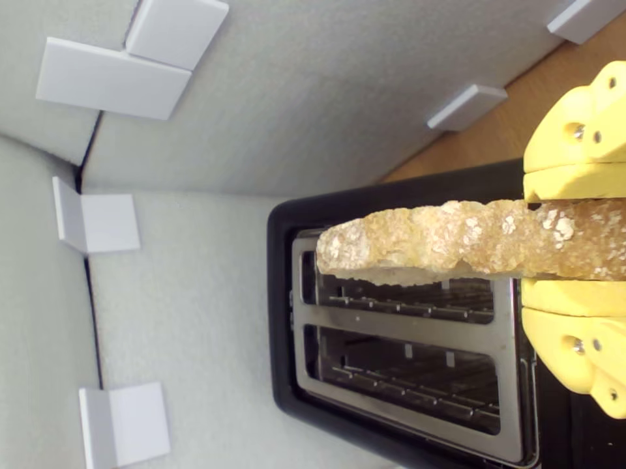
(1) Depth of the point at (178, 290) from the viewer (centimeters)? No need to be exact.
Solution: 61 centimeters.
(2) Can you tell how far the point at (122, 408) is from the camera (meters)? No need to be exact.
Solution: 0.51 meters.
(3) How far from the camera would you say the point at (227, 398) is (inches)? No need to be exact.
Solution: 23 inches.
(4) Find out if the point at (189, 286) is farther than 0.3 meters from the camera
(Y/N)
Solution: Y.
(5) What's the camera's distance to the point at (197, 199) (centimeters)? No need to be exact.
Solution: 68 centimeters.
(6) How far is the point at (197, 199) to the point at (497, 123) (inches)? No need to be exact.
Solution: 17 inches.
